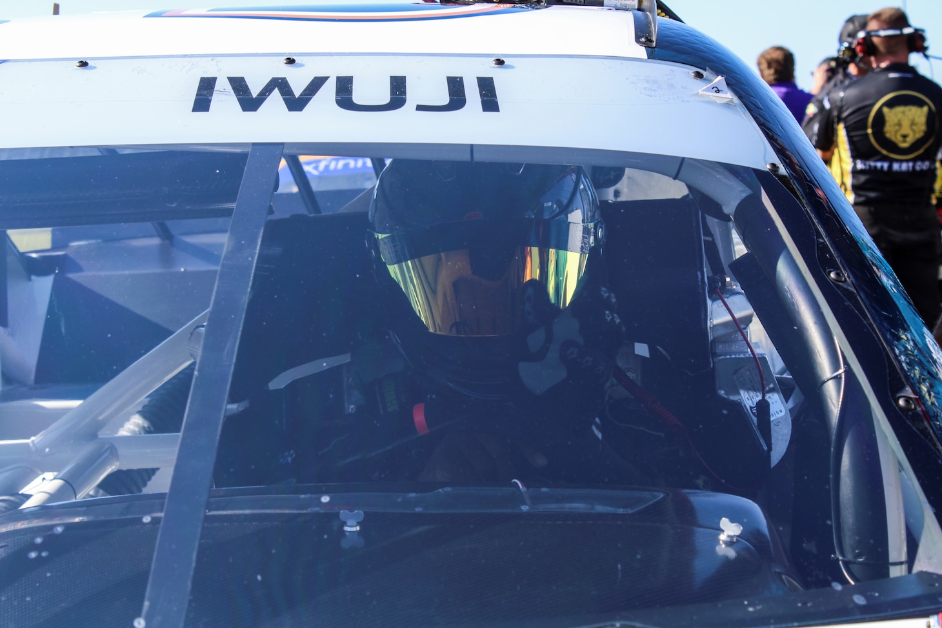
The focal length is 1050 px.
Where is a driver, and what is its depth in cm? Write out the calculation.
Pixel: (442, 341)
Edge pixels: (219, 461), (600, 253)
Size in the image = sqrt((600 - 219)**2 + (461 - 253)**2) = 434 px
Real size ~ 49.9 cm
Depth = focal length * real size / size in the image = 1050 * 49.9 / 434 = 120.7 cm
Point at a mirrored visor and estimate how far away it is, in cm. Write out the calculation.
Pixel: (487, 237)
Edge pixels: (378, 243), (600, 231)
Size in the image = sqrt((600 - 378)**2 + (243 - 231)**2) = 222 px
Real size ~ 25.6 cm
Depth = focal length * real size / size in the image = 1050 * 25.6 / 222 = 121.1 cm
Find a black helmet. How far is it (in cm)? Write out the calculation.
Pixel: (477, 257)
Edge pixels: (407, 357), (546, 165)
Size in the image = sqrt((546 - 407)**2 + (357 - 165)**2) = 237 px
Real size ~ 27.4 cm
Depth = focal length * real size / size in the image = 1050 * 27.4 / 237 = 121.4 cm
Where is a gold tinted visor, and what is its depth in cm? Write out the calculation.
Pixel: (479, 295)
Edge pixels: (407, 297), (581, 276)
Size in the image = sqrt((581 - 407)**2 + (297 - 276)**2) = 175 px
Real size ~ 20.1 cm
Depth = focal length * real size / size in the image = 1050 * 20.1 / 175 = 120.6 cm
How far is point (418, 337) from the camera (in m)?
1.254
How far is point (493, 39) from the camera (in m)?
1.086
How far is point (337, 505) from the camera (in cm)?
96.0
